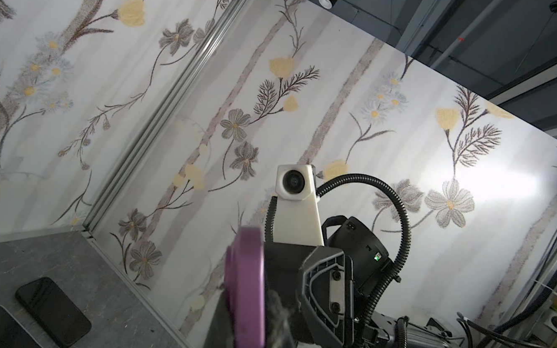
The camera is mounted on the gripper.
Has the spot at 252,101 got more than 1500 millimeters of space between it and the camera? nope
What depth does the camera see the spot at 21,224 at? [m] 0.659 meters
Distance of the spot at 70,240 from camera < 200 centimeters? yep
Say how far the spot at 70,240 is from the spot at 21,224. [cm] 11.9 centimeters
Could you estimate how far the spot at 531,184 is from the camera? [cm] 75.6 centimeters
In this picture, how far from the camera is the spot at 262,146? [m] 0.833 meters
